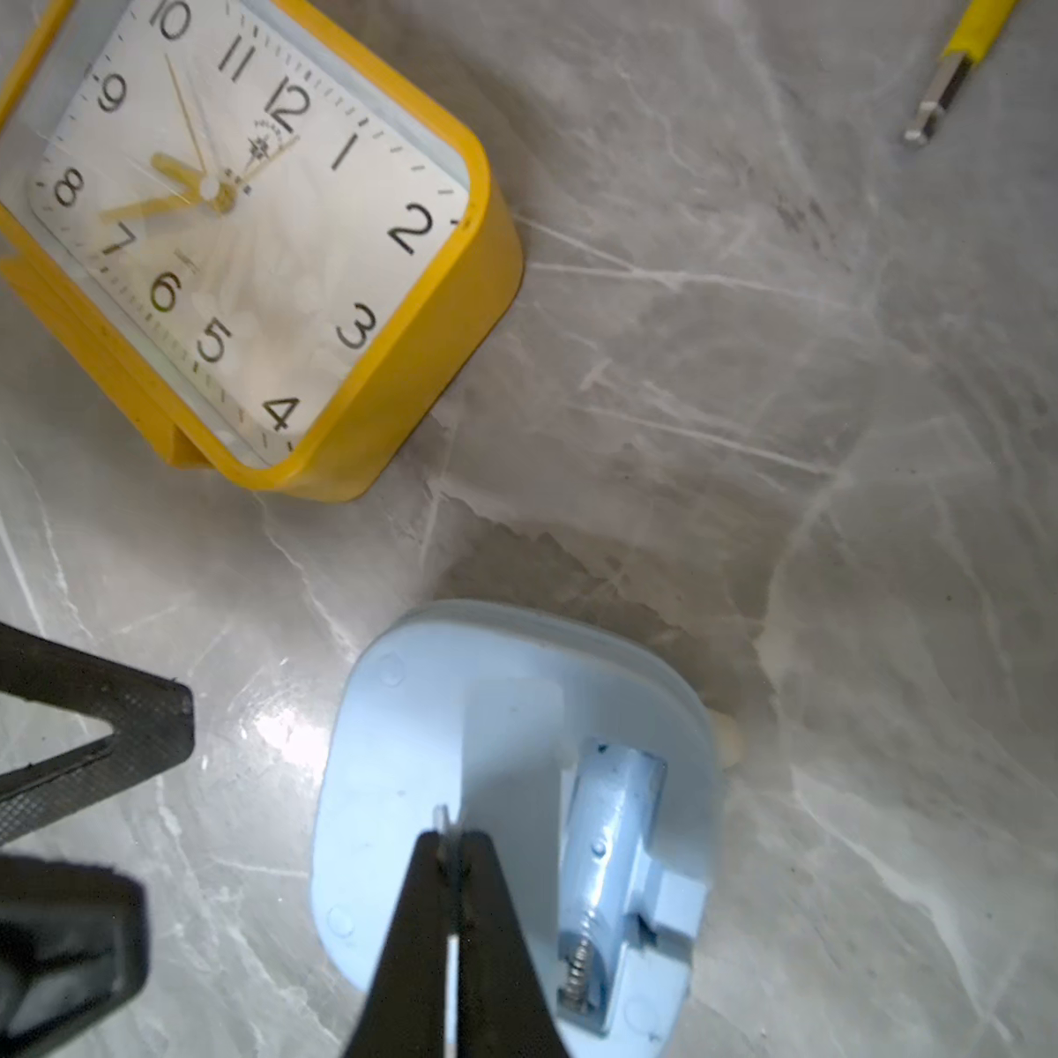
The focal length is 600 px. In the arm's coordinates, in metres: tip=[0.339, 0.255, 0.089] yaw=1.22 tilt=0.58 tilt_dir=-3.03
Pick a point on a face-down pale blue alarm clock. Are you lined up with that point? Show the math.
Face-down pale blue alarm clock: at (409, 733)
Going straight down, the gripper lands at: (527, 733)
Offset right in the picture ≈ -0.021 m
Offset up in the picture ≈ 0.008 m
Picture right, in the arm's axes = (cos(yaw), sin(yaw)) = (cos(1.22), sin(1.22)) = (0.344, 0.939)
Picture up, in the arm's axes = (-sin(yaw), cos(yaw)) = (-0.939, 0.344)
Move = offset right · picture right + offset up · picture up = -0.021 · (0.344, 0.939) + 0.008 · (-0.939, 0.344) = (-0.015, -0.017) m
Goal = tip + move = (0.339, 0.255) + (-0.015, -0.017) = (0.324, 0.238) m
Distance to move = √((-0.015)² + (-0.017)²) = 0.023 m
Lined up (within 0.02 m)? 0.023 ≥ 0.02, so no
